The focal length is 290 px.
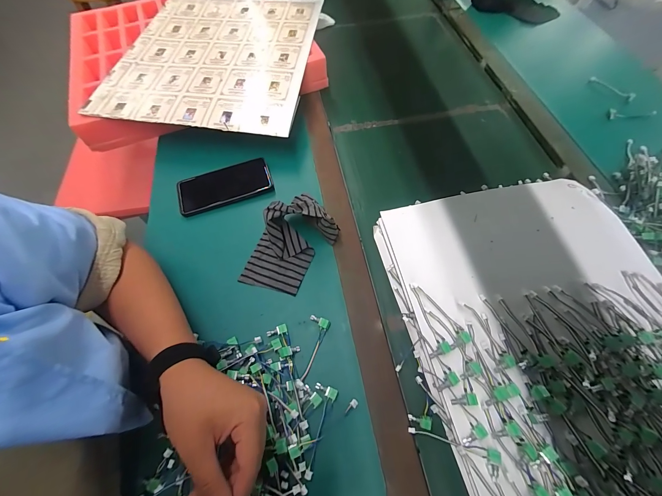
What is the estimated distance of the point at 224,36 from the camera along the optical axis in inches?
26.04

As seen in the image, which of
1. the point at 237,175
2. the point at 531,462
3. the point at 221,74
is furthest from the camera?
the point at 221,74

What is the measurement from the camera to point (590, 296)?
385 millimetres

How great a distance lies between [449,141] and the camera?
1.959 ft

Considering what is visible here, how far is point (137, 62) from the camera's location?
0.608 m

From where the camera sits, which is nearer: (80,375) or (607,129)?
(80,375)

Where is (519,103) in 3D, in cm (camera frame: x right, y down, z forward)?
(42.0, -32.2, 64.7)

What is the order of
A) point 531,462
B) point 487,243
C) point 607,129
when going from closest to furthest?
point 531,462, point 487,243, point 607,129

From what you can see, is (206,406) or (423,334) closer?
(206,406)

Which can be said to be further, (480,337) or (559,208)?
(559,208)

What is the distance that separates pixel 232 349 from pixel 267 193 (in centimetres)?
26.8

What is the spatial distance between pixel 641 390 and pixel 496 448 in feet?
0.610

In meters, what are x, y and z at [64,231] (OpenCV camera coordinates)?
(-0.275, -0.017, 0.301)

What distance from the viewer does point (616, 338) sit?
1.157 feet

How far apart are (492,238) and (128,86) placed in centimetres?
73.0

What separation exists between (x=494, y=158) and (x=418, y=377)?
17.48 inches

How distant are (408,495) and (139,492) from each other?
0.297 m

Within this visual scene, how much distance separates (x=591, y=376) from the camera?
337 mm

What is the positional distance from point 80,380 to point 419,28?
1.056m

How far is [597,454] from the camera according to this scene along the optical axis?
0.305 metres

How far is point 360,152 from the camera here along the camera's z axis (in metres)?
0.605

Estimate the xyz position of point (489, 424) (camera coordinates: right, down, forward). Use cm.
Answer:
(17.6, 19.6, 32.4)

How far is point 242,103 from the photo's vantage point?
0.550 meters
